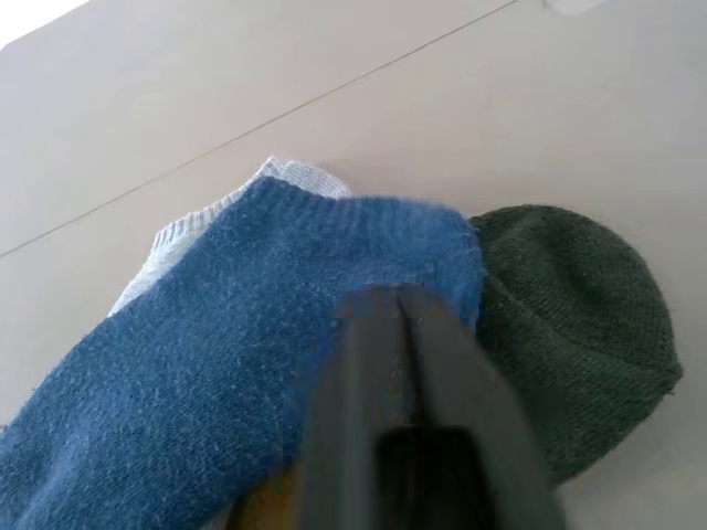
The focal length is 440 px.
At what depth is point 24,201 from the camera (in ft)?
0.924

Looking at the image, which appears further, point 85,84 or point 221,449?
point 85,84

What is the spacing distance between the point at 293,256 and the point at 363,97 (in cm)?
11.7

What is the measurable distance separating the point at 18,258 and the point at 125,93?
14.8cm

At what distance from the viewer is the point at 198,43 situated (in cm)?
32.2

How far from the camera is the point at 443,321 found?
74 mm

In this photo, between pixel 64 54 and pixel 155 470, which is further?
pixel 64 54

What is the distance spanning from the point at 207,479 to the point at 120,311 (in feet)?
0.206

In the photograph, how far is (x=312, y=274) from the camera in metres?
0.117

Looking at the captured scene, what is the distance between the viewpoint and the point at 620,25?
17.4 cm

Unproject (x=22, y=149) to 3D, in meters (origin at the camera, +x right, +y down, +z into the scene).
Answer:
(-0.259, -0.092, 0.335)

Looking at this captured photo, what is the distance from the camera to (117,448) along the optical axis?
102 millimetres

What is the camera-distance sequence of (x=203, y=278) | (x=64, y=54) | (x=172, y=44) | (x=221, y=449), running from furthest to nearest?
(x=64, y=54) → (x=172, y=44) → (x=203, y=278) → (x=221, y=449)

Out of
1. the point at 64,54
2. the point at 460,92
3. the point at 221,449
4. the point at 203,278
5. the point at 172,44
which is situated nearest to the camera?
the point at 221,449

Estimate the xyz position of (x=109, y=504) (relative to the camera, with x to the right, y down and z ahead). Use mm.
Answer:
(-55, 53, 96)

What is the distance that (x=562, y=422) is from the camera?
9.0 cm

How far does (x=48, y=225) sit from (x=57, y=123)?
13.4 centimetres

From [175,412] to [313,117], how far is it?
6.20 inches

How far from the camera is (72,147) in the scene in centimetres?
30.1

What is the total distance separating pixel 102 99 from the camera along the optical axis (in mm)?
331

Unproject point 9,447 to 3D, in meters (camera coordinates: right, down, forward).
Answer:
(-0.095, 0.050, 0.118)

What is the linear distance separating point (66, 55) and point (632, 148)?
0.505m

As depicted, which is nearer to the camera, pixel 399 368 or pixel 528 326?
pixel 399 368
